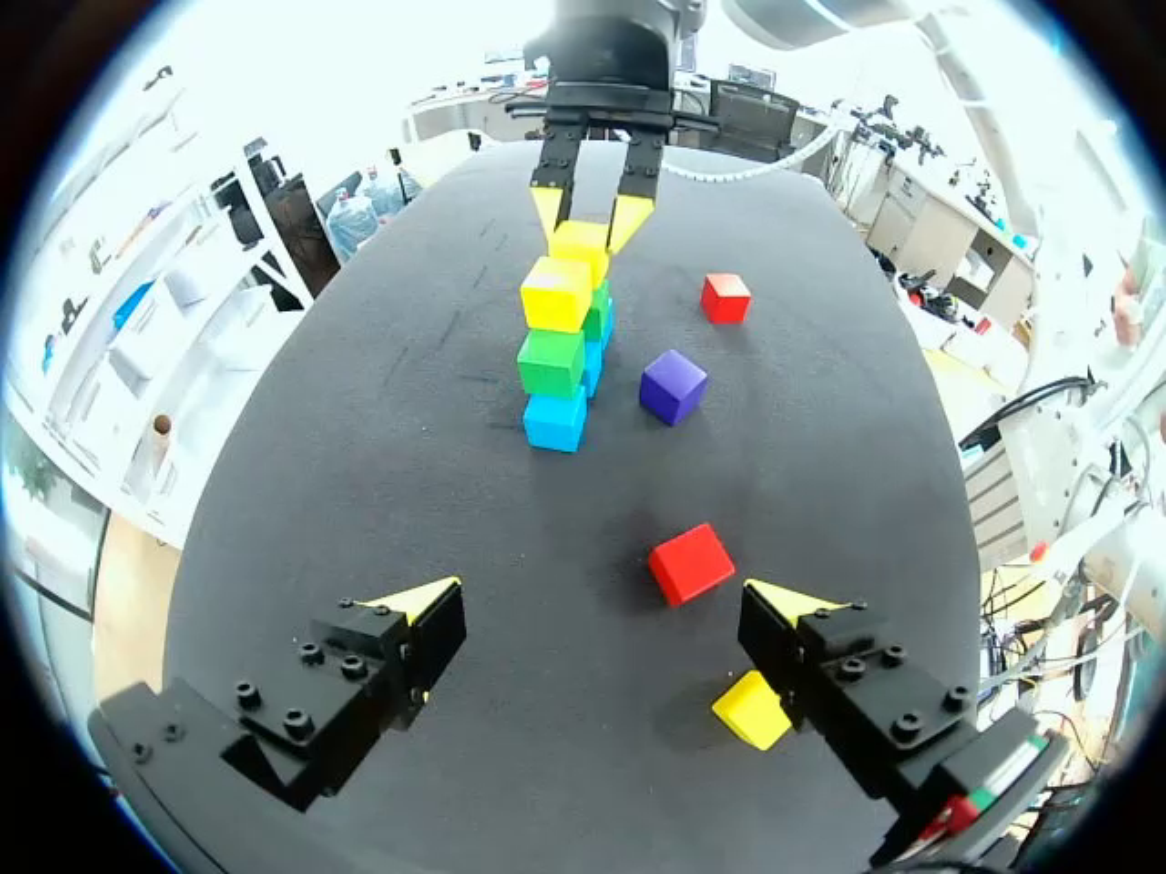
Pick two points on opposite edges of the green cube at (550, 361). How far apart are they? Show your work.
True size ≈ 3.6 cm
Endpoints: (549, 395), (552, 331)
Apparent size = √((552 − 549)² + (395 − 331)²) = 64 px
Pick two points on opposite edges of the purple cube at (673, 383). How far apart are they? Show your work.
True size ≈ 3.9 cm
Endpoints: (653, 411), (690, 362)
Apparent size = √((690 − 653)² + (411 − 362)²) = 61 px
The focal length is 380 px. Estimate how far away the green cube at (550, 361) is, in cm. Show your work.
Depth = focal length × true size / apparent size = 380 × 3.6 / 64 = 21.4 cm
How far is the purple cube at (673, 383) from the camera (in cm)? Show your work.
Depth = focal length × true size / apparent size = 380 × 3.9 / 61 = 24.3 cm
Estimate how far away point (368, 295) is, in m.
0.329
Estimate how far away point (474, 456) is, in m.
0.235
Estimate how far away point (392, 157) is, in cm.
112.1
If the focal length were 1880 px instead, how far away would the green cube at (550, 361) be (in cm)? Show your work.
Depth = focal length × true size / apparent size = 1880 × 3.6 / 64 = 105.8 cm
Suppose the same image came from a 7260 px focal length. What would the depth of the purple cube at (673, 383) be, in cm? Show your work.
Depth = focal length × true size / apparent size = 7260 × 3.9 / 61 = 464.2 cm
